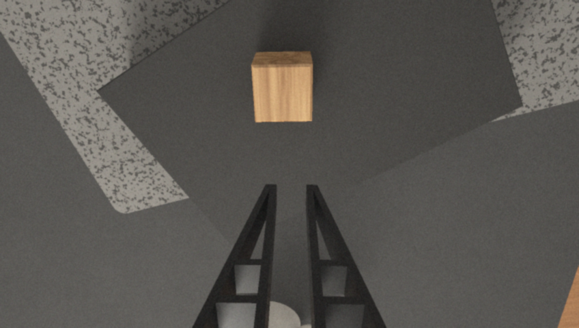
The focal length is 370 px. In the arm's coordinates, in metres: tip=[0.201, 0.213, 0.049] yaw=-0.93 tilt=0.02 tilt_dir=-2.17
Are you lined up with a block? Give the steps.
Block: at (283, 86)
Going straight down, the gripper lands at: (291, 79)
Error right in the image ≈ -0.004 m
Error up in the image ≈ -0.004 m
Image right, in the arm's axes = (cos(yaw), sin(yaw)) = (cos(-0.93), sin(-0.93)) = (0.598, -0.802)
Image up, in the arm's axes = (-sin(yaw), cos(yaw)) = (0.802, 0.598)
Move = error right * image right + error up * image up = -0.004 * (0.598, -0.802) + (-0.004) * (0.802, 0.598) = (-0.006, 0.001) m
New position = tip + move = (0.201, 0.213) + (-0.006, 0.001) = (0.195, 0.214) m
Distance to move = sqrt((-0.006)^2 + 0.001^2) = 0.006 m
Lined up (within 0.02 m)? 0.006 < 0.02, so yes
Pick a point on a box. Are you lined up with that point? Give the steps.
Box: at (362, 98)
Going straight down, the gripper lands at: (291, 79)
Error right in the image ≈ 0.039 m
Error up in the image ≈ -0.019 m
Image right, in the arm's axes = (cos(yaw), sin(yaw)) = (cos(-0.93), sin(-0.93)) = (0.598, -0.802)
Image up, in the arm's axes = (-sin(yaw), cos(yaw)) = (0.802, 0.598)
Move = error right * image right + error up * image up = 0.039 * (0.598, -0.802) + (-0.019) * (0.802, 0.598) = (0.008, -0.043) m
New position = tip + move = (0.201, 0.213) + (0.008, -0.043) = (0.209, 0.170) m
Distance to move = sqrt(0.008^2 + (-0.043)^2) = 0.044 m
Lined up (within 0.02 m)? 0.044 >= 0.02, so no
